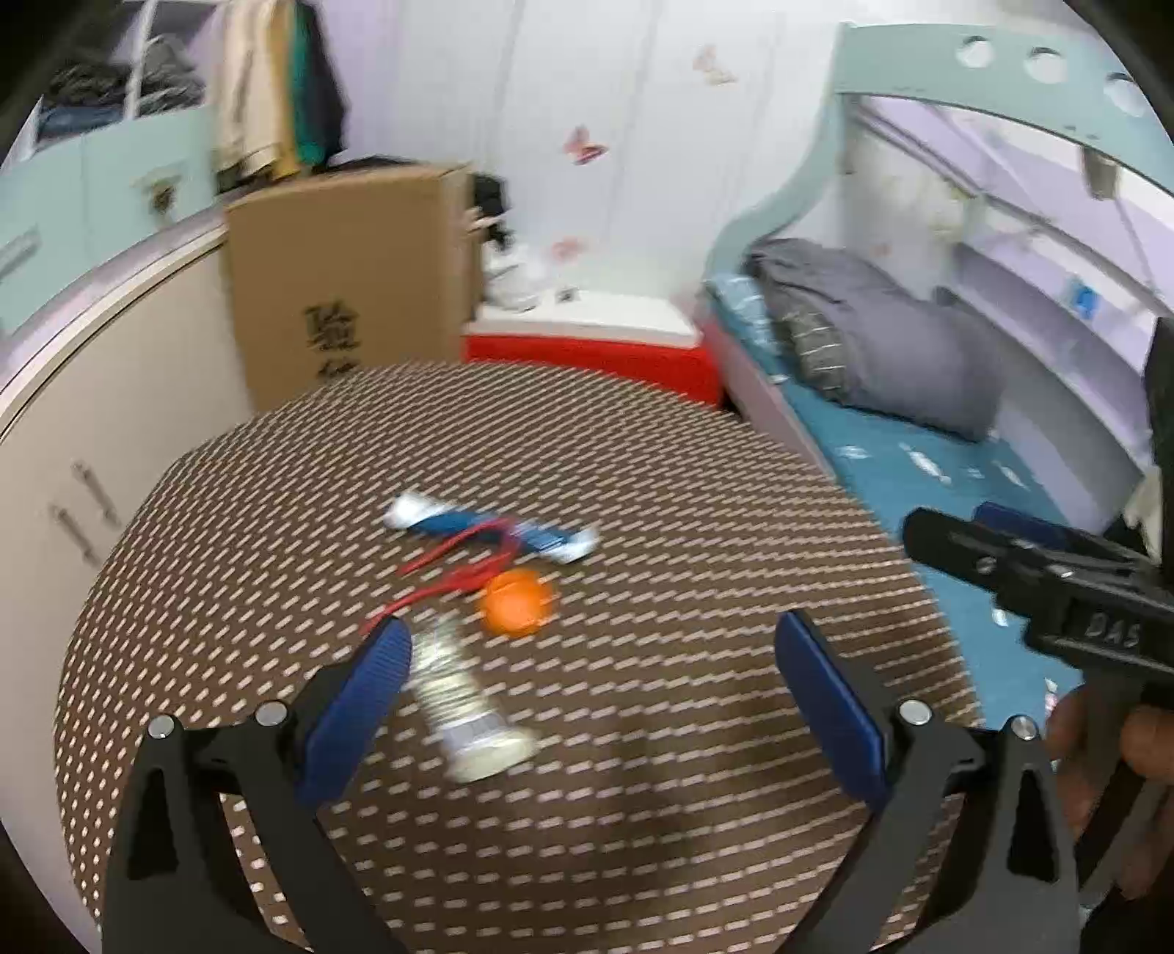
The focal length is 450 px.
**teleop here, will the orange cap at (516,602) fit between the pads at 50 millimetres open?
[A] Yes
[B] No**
A

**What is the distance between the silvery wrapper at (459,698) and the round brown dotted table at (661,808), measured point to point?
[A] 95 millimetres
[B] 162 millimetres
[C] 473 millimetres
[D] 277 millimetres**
A

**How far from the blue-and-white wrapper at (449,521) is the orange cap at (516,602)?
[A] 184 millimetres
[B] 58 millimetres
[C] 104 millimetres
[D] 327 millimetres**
B

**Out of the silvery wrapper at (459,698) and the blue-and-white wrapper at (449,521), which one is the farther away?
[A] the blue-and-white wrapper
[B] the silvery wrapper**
A

